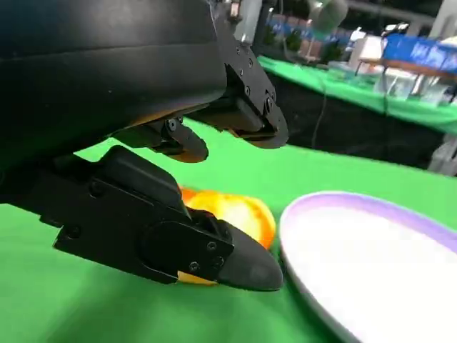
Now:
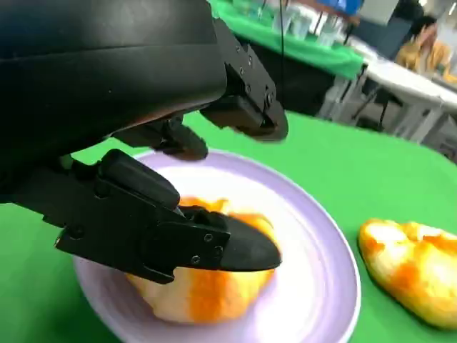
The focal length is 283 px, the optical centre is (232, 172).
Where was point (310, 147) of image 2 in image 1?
[446, 200]
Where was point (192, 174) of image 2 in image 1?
[348, 215]
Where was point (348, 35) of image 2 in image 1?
[453, 95]
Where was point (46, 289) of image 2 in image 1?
[271, 293]
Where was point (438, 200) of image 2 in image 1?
out of view
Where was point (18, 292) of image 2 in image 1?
[252, 292]
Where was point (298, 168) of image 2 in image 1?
[442, 219]
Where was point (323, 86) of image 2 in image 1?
[429, 143]
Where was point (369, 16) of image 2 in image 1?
out of view
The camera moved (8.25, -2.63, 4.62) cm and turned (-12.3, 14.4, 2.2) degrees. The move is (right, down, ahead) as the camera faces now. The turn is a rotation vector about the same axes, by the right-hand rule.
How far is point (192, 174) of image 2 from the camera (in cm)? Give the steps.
Match in image 1: (348, 215)
Lens distortion: small
With the camera's turn undone = (348, 215) rotated by (12.3, -14.4, -2.2) degrees = (271, 150)
Shift in x = 271 - 192 = 79 px
Pixels from centre = 271 - 232 = 39 px
Depth = (focal length × move right - pixels from centre × move ahead) / shift = (283 × 8.25 - 39 × 4.62) / 79 = (2334.75 - 180.18) / 79 = 2154.57 / 79 = 27.3 cm
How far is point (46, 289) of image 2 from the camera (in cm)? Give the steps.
Match in image 1: (271, 293)
Lens distortion: small
With the camera's turn undone = (271, 293) rotated by (12.3, -14.4, -2.2) degrees = (202, 226)
Shift in x = 202 - 46 = 156 px
Pixels from centre = 202 - 232 = -30 px
Depth = (focal length × move right - pixels from centre × move ahead) / shift = (283 × 8.25 - (-30) × 4.62) / 156 = (2334.75 - (-138.6)) / 156 = 2473.35 / 156 = 15.9 cm
